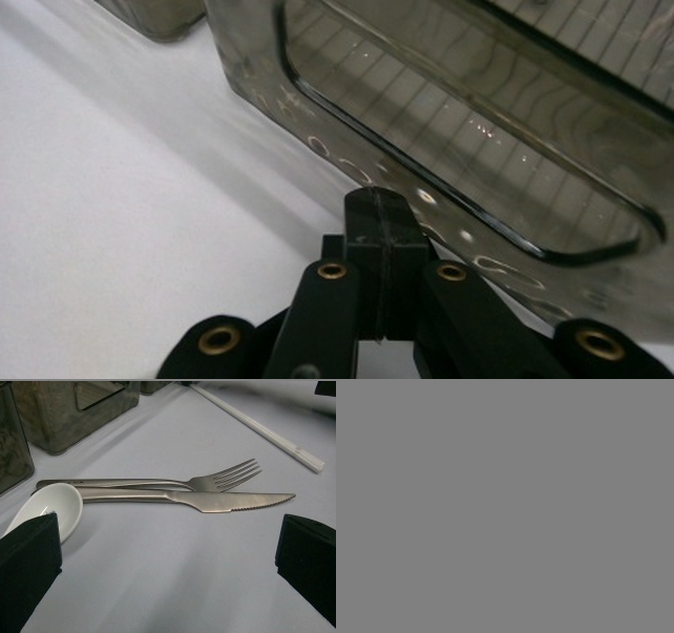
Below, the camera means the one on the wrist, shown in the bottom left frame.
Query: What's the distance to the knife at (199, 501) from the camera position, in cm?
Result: 20.2 centimetres from the camera.
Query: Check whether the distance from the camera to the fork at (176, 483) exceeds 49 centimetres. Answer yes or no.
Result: no
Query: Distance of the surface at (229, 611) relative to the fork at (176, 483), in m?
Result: Straight line: 0.112 metres.
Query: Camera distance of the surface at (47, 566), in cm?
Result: It's 7.3 centimetres away.
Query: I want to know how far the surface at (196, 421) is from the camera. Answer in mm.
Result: 296 millimetres.
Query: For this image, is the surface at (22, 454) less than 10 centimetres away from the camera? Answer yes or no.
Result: no
